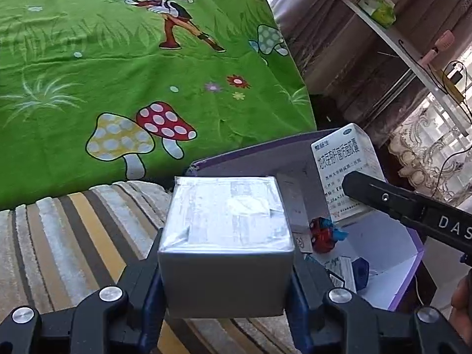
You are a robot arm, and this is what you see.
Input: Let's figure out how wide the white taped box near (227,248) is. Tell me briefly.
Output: 3.9cm or so.
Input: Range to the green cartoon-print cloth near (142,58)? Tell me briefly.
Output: 35.1cm.
